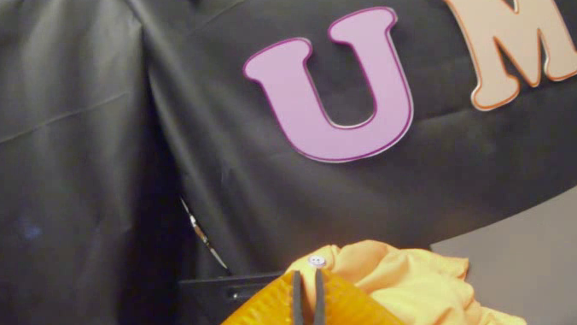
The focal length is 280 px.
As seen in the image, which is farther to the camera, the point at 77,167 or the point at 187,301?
the point at 187,301

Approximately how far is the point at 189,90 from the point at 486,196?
0.69m

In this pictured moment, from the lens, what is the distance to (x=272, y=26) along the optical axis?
0.48 meters

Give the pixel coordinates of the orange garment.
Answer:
(433, 299)

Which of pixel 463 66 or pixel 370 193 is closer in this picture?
pixel 463 66

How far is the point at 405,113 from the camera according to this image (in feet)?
1.55

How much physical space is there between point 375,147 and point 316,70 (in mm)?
203

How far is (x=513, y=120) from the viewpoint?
1.322 ft

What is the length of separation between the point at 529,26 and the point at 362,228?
0.62m

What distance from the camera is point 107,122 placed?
44.1cm

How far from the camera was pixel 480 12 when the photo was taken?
343mm

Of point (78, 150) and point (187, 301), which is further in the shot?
point (187, 301)

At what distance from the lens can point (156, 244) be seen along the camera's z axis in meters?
0.47

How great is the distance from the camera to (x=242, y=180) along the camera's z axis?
626mm

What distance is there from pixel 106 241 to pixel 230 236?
303 millimetres

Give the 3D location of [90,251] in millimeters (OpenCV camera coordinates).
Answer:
(-319, 161, 342)

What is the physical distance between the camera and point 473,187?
478 mm

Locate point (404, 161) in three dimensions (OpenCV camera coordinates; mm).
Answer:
(223, -2, 510)
